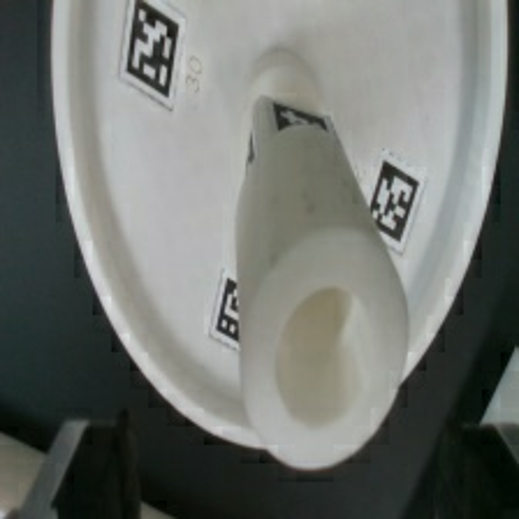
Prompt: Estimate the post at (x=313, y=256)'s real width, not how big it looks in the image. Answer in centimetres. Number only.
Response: 3.9

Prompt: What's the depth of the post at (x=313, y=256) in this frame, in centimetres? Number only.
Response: 8.4

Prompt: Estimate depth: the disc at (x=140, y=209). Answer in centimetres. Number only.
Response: 18.9

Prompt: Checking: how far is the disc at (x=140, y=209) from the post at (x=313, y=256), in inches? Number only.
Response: 5.1

